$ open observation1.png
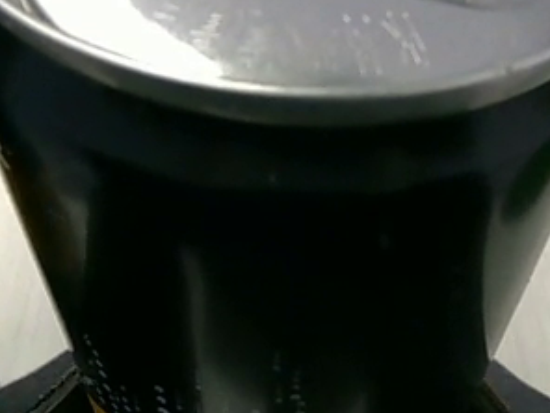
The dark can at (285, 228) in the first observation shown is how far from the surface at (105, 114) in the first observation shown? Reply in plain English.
~0.6 inches
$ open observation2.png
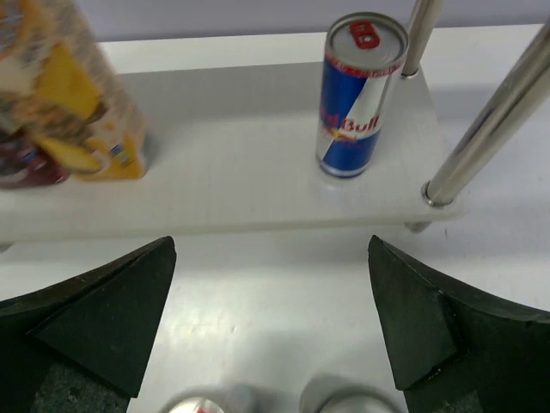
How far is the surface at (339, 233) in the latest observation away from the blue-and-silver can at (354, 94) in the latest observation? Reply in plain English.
~7.0 inches
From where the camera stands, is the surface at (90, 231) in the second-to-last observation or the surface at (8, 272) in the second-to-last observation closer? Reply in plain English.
Going with the surface at (90, 231) in the second-to-last observation.
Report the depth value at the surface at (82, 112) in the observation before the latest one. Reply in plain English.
Roughly 2.2 inches from the viewpoint.
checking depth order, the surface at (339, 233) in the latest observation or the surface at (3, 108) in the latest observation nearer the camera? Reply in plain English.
The surface at (3, 108) in the latest observation, I think.
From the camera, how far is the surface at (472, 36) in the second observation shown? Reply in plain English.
Estimated at 19.1 inches.
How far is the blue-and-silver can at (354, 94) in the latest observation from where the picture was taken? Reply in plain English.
Estimated at 8.6 inches.
